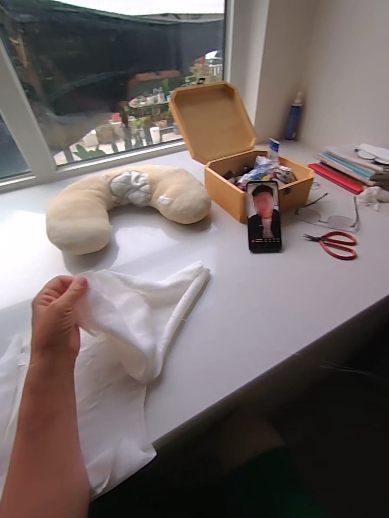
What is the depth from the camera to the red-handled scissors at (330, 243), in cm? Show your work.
Edge pixels: (306, 239), (356, 239)
Actual size across the view ~ 11.7 cm
Size in pixels = 356 - 306 = 50 px
Focal length ~ 240 px
Depth = focal length * actual size / size in pixels = 240 * 11.7 / 50 = 56.2 cm
